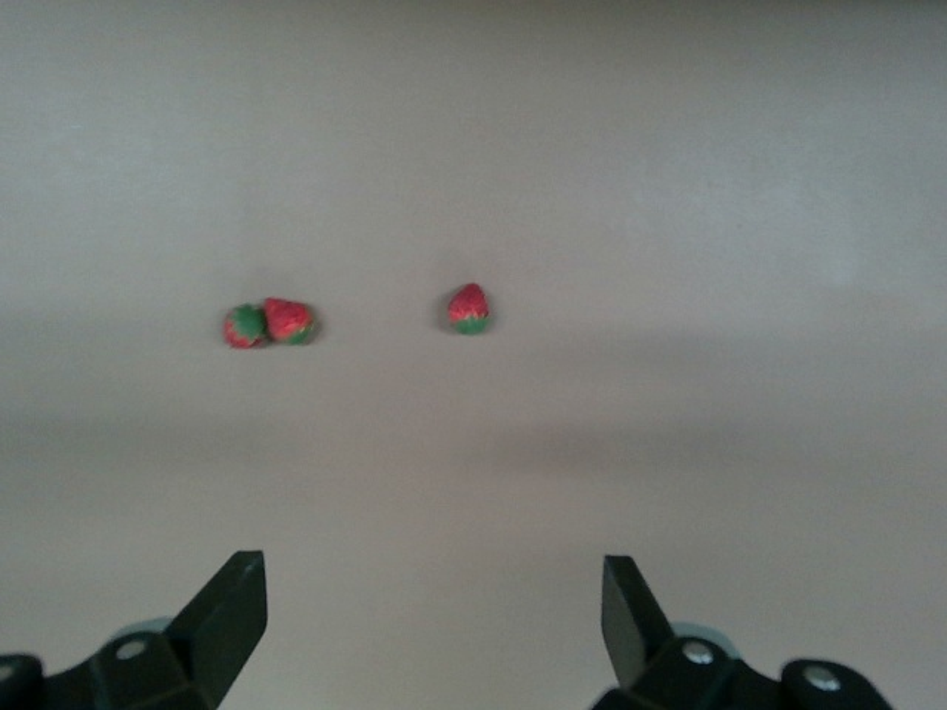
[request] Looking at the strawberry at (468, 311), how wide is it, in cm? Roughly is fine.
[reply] It measures about 3 centimeters.
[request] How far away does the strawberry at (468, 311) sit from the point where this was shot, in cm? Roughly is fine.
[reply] Close to 43 centimeters.
